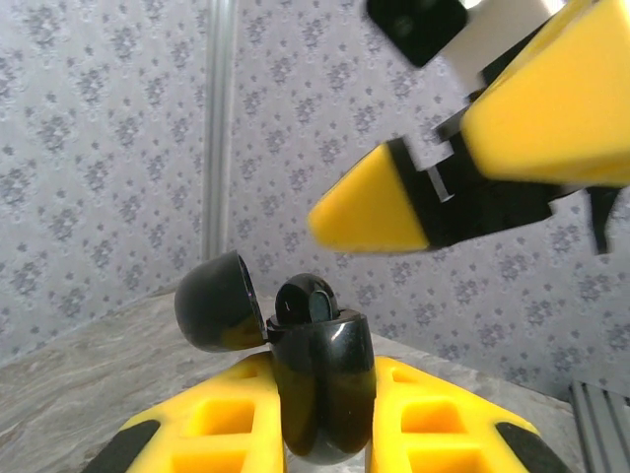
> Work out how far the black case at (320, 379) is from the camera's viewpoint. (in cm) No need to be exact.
Estimated at 7 centimeters.
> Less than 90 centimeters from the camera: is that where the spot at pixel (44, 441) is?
yes
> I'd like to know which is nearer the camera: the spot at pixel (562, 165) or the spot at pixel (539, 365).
That's the spot at pixel (562, 165).
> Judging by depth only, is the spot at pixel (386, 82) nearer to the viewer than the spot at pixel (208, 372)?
no
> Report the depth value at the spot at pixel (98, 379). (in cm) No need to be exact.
It's 51 centimeters away.
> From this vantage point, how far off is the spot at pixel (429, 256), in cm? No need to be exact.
The depth is 68 centimeters.
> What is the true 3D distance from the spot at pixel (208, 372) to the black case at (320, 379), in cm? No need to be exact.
It comes to 53 centimeters.
